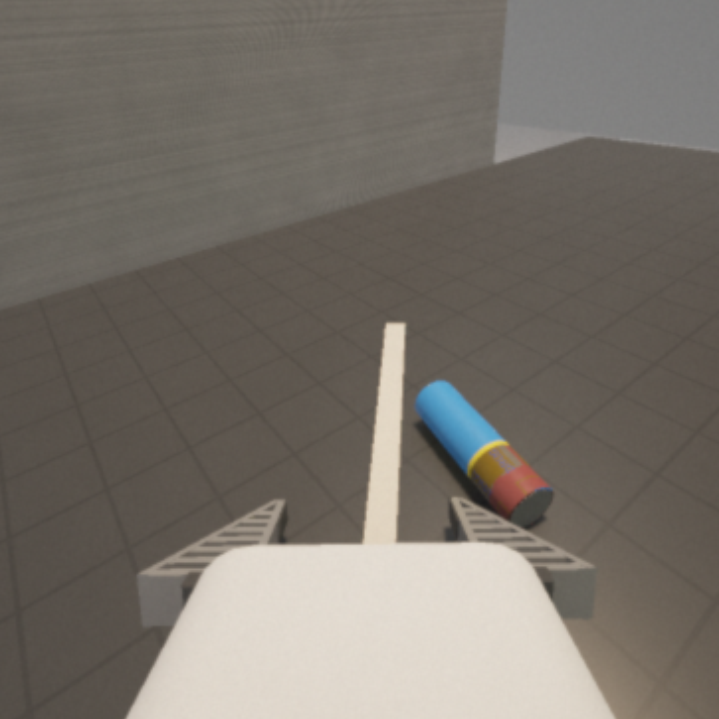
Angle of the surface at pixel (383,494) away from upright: 90 degrees
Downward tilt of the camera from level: 36 degrees
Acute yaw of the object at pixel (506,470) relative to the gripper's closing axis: 66 degrees
